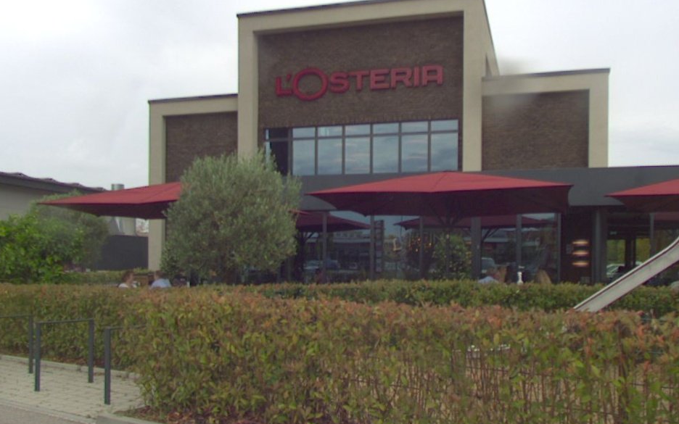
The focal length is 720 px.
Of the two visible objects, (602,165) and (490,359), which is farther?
(602,165)

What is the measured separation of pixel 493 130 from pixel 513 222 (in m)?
3.64

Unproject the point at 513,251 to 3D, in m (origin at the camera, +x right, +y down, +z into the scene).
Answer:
(4.26, 0.97, 17.94)

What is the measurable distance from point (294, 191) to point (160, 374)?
2.84m

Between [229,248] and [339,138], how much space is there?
15030mm

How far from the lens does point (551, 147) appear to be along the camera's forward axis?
22.0 meters

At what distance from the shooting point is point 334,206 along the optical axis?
579 inches

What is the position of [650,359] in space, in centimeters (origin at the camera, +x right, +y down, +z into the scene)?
(168, 78, 395)

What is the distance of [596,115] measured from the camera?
2148 centimetres

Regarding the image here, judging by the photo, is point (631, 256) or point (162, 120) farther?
point (631, 256)

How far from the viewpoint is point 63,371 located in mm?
9786

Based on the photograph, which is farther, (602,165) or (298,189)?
(602,165)

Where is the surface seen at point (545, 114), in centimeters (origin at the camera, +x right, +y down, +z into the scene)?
(613, -278, 2208)

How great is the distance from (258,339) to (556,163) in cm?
1783

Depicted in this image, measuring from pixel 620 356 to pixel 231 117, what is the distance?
852 inches

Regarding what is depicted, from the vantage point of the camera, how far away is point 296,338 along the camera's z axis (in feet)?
17.8

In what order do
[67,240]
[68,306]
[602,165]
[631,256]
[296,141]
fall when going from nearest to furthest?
[68,306], [67,240], [602,165], [296,141], [631,256]

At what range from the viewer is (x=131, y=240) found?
3598 centimetres

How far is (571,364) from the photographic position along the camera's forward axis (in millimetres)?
4352

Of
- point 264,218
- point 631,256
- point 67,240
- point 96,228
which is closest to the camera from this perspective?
point 264,218

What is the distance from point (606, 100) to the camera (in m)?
21.4

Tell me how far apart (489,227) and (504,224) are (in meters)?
0.37

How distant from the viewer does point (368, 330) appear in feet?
17.0
